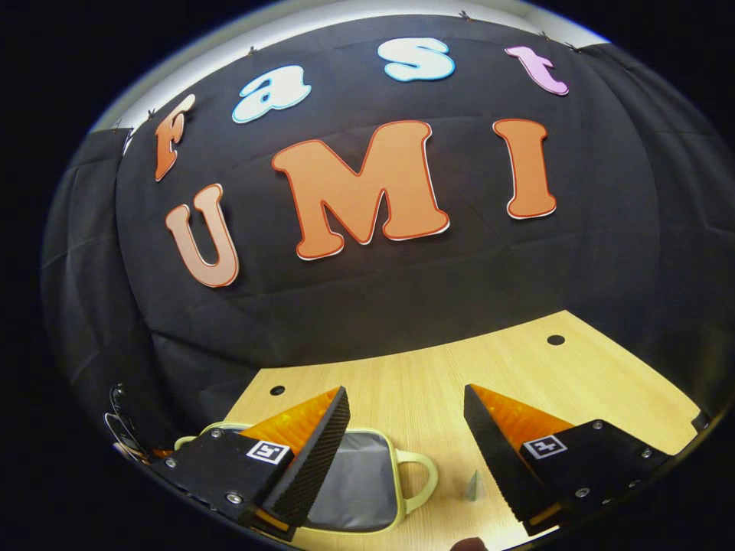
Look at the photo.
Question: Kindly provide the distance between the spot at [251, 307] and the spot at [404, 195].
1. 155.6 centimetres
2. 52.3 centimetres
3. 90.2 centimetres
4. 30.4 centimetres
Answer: 2.

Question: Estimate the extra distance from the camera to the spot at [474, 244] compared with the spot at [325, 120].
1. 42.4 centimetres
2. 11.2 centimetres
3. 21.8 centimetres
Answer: 2.

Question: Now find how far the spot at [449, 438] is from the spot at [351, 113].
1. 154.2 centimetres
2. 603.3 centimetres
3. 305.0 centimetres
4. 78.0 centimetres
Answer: 4.

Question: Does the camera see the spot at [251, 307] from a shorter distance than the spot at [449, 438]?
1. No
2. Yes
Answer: 1.

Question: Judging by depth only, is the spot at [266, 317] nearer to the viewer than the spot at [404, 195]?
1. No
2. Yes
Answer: 1.

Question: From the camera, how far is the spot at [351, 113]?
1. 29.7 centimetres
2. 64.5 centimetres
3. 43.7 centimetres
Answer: 3.

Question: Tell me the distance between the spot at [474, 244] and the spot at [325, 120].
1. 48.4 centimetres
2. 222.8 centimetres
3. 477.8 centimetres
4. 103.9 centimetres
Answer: 1.

